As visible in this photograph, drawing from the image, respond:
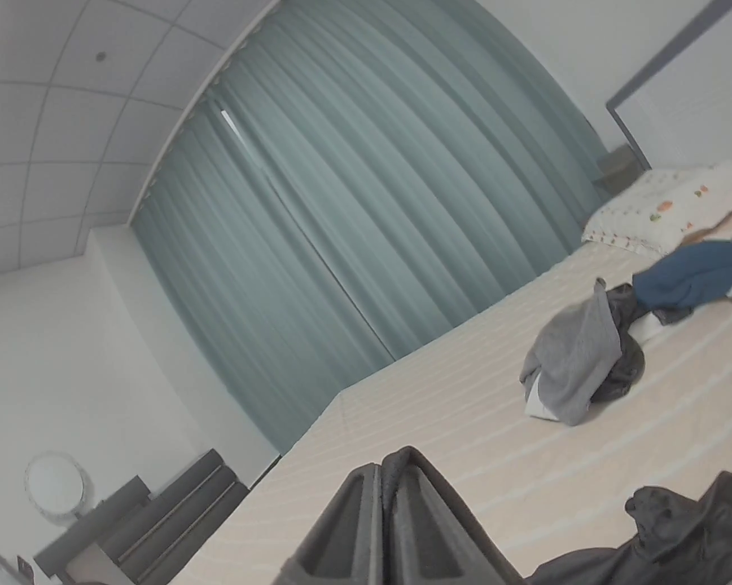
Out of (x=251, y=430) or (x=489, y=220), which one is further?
(x=251, y=430)

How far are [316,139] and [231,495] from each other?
2.715m

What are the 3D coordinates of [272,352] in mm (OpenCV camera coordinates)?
(-727, 457, 2174)

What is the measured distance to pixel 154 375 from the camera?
216.3cm

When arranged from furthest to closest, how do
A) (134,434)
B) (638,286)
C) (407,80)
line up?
(134,434)
(407,80)
(638,286)

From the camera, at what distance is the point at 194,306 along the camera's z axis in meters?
2.405

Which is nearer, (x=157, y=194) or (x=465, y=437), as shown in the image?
(x=465, y=437)

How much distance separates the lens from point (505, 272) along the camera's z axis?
1.480 metres

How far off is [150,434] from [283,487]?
205.1 centimetres

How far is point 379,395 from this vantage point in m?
1.149

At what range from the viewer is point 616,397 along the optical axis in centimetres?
32.9

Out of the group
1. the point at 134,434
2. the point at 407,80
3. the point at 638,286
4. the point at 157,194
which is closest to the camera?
the point at 638,286

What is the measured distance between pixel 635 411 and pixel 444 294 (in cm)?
135.1

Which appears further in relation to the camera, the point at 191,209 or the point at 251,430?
the point at 251,430

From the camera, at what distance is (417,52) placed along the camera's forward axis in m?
1.386

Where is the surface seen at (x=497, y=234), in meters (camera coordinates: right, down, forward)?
(0.694, -0.317, 1.459)

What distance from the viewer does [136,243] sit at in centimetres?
253.0

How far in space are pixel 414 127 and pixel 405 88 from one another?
248mm

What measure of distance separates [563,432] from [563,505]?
13.1 centimetres

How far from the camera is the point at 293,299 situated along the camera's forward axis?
1.993 metres

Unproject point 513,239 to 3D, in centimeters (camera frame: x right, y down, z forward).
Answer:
(77.5, -28.8, 143.6)

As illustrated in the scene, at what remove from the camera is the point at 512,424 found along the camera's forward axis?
0.457 meters

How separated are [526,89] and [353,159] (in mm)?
1036
